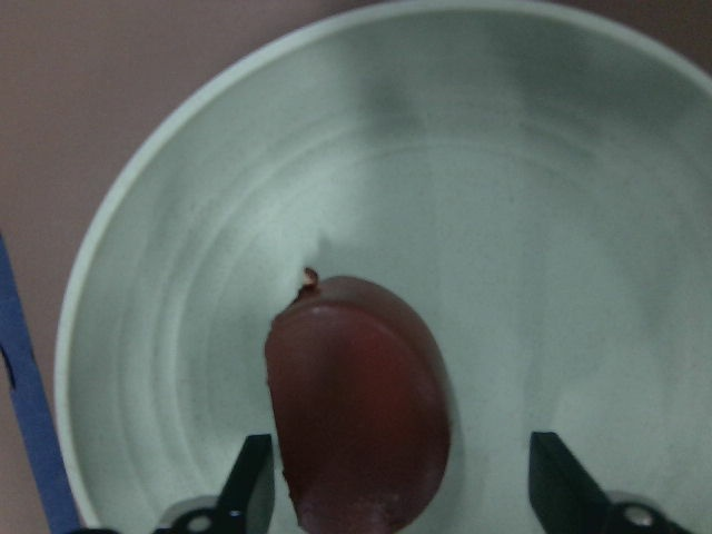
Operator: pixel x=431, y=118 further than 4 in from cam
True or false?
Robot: True.
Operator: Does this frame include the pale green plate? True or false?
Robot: True.
